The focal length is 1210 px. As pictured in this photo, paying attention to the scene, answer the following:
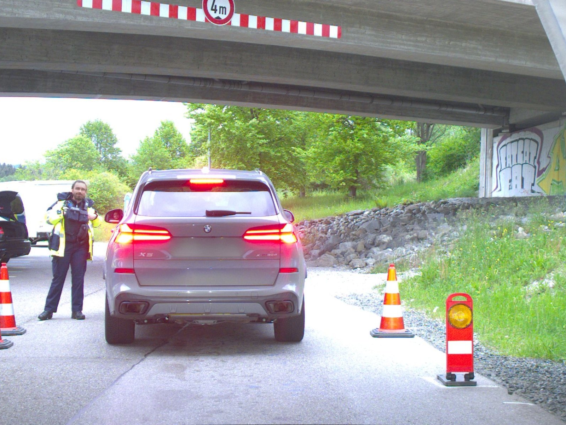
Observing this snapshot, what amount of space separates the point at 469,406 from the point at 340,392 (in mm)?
991

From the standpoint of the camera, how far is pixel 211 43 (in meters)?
29.6

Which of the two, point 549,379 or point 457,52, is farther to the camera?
point 457,52

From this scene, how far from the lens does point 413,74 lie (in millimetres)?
33011

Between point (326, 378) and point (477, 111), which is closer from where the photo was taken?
point (326, 378)

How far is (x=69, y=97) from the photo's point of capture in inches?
1343

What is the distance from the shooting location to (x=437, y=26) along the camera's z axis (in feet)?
88.1

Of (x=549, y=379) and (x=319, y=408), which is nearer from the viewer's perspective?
(x=319, y=408)

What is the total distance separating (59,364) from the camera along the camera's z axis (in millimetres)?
10939

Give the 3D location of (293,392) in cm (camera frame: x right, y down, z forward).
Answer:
(8, 137, 931)

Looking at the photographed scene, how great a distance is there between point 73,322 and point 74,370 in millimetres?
3990

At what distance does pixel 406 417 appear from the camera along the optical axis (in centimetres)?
836

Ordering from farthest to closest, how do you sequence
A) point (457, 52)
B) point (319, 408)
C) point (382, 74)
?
1. point (382, 74)
2. point (457, 52)
3. point (319, 408)

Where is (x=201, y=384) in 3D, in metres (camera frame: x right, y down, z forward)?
(-0.65, 1.36, 9.68)

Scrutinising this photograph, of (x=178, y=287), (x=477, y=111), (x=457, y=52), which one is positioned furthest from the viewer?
(x=477, y=111)

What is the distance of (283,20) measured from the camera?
24.7 m

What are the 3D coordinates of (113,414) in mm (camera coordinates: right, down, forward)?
(-1172, 1385, 8363)

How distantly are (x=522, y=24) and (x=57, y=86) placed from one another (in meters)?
12.8

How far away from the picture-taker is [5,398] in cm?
905

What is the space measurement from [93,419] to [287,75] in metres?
23.2

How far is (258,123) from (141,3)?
2692cm

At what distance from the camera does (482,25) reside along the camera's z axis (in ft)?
90.3

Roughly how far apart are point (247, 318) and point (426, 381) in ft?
6.90
